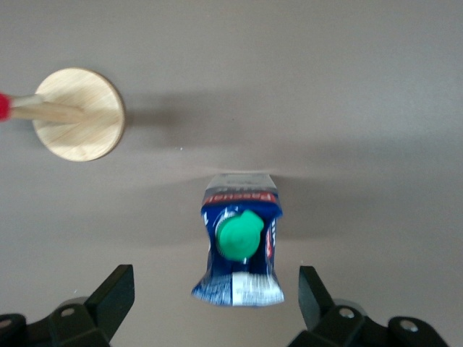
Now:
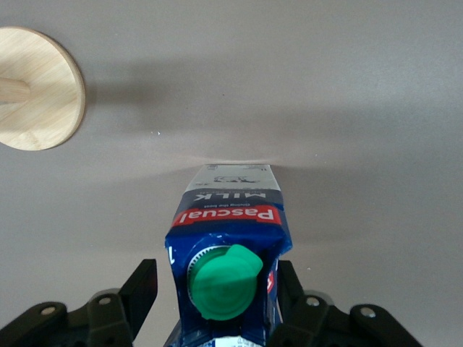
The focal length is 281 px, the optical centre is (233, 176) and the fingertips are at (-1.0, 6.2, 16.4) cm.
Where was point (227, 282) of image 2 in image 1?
[241, 234]
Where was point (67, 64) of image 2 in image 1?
[113, 95]
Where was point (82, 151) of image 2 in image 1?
[119, 162]
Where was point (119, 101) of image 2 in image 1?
[150, 123]
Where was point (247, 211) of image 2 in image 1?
[253, 195]
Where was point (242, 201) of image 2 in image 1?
[249, 191]
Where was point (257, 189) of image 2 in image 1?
[259, 186]
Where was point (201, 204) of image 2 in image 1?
[221, 193]
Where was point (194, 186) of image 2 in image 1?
[214, 185]
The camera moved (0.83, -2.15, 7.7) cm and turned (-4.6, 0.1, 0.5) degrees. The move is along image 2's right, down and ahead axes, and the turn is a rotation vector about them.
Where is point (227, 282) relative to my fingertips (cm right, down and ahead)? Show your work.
Match in image 1: (241, 234)
Lens distortion: small
Corrected for the turn = (241, 234) rotated by (4.6, -0.1, -0.5) degrees = (241, 211)
Disparity in y = 211 - 282 = -71 px
Pixels from centre = 211 - 176 = 35 px
Depth = (focal length * move down - pixels from centre * move ahead) / disparity = (281 * (-2.15) - 35 * 7.7) / (-71) = (-604.15 - 269.5) / (-71) = -873.65 / (-71) = 12.3 cm
Right of the camera = (x - centre x) * depth / focal length = (227 - 233) * 12.3 / 281 = -0.3 cm
Down from the camera = (y - centre y) * depth / focal length = (282 - 176) * 12.3 / 281 = 4.6 cm
Offset = (right, down, depth) - fingertips = (-0.3, 4.6, 12.3) - (-1.0, 6.2, 16.4) = (0.7, -1.6, -4.1) cm
Between the fingers? no
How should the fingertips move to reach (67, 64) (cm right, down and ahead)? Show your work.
Match in image 1: (113, 95)
Lens distortion: small
Corrected for the turn = (113, 95) rotated by (4.6, -0.1, -0.5) degrees = (108, 71)
Disparity in x = 108 - 67 = 41 px
Pixels from centre = 108 - 233 = -125 px
Depth = (focal length * move right - pixels from centre * move ahead) / disparity = (281 * 0.83 - (-125) * 7.7) / 41 = (233.23 - (-962.5)) / 41 = 1195.73 / 41 = 29.2 cm
Right of the camera: about -17.4 cm
Down from the camera: about -11.8 cm
Offset = (right, down, depth) - fingertips = (-17.4, -11.8, 29.2) - (-1.0, 6.2, 16.4) = (-16.4, -18.0, 12.8) cm
Between the fingers? no
